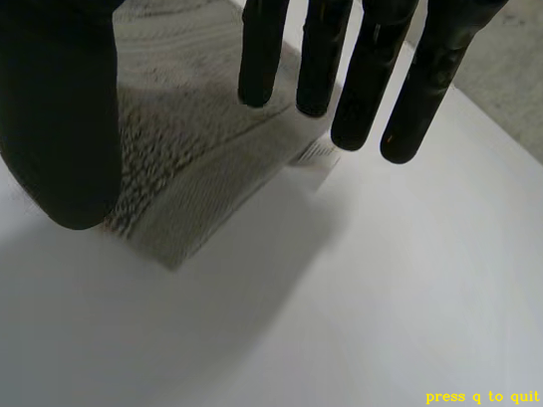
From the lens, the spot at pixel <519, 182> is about 46 cm away.
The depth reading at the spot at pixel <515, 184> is 44 cm.
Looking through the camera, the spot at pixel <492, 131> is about 54 cm away.
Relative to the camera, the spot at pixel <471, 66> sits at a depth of 57 cm.
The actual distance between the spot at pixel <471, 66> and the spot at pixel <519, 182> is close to 21 cm.
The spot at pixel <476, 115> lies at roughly 54 cm from the camera.
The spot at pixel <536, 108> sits 56 cm from the camera.
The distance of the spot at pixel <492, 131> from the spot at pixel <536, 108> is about 9 cm.
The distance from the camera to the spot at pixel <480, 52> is 56 cm.
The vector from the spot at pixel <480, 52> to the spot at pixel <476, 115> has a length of 10 cm.
